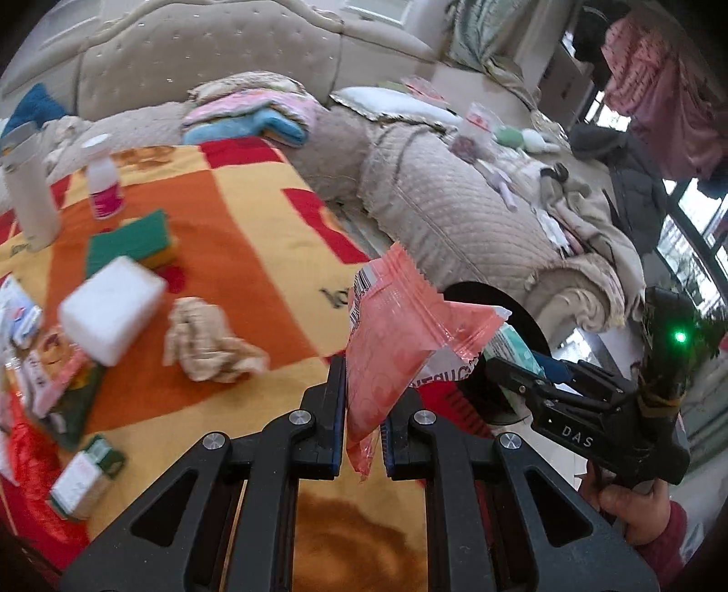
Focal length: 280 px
Q1. Work out which of the crumpled beige tissue at pixel <209, 342> and the quilted beige sofa at pixel <455, 200> is closer to the camera.
Options: the quilted beige sofa | the crumpled beige tissue
A1. the crumpled beige tissue

Q2. Work out which of the spot at pixel <501, 141> and the spot at pixel <218, 337> is closer to the camera.
Options: the spot at pixel <218, 337> | the spot at pixel <501, 141>
A2. the spot at pixel <218, 337>

Q3. Work out which of the spot at pixel <302, 239> and the green sponge at pixel <132, 241> is closer to the camera.
Options: the green sponge at pixel <132, 241> | the spot at pixel <302, 239>
A3. the green sponge at pixel <132, 241>

Q4. Work out which of the spot at pixel <568, 402> and the spot at pixel <382, 236> is closer to the camera.
Options: the spot at pixel <568, 402> | the spot at pixel <382, 236>
A4. the spot at pixel <568, 402>

Q5. Work out which of the spot at pixel <187, 285> and the spot at pixel <241, 191> is closer to the camera.
Options: the spot at pixel <187, 285> | the spot at pixel <241, 191>
A5. the spot at pixel <187, 285>

